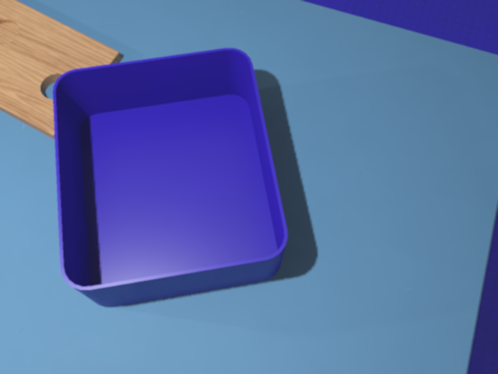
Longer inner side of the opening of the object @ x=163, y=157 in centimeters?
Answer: 21.0 centimeters
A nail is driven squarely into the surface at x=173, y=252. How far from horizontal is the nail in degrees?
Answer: 90 deg
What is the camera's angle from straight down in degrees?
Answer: 22 deg
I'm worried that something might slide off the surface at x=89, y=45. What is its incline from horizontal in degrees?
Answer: 0 deg
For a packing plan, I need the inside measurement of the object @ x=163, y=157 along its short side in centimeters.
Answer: 18.6 centimeters
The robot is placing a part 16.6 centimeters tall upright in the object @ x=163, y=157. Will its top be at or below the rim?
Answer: Nope
